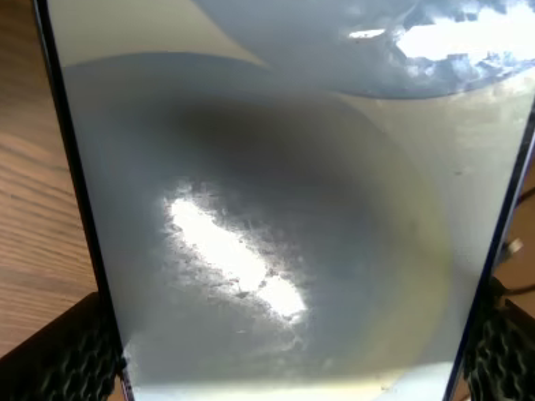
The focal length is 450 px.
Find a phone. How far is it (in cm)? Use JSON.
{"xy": [302, 72], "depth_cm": 6.6}
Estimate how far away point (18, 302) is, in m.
0.238
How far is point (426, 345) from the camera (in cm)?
9.2
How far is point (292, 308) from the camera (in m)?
0.088
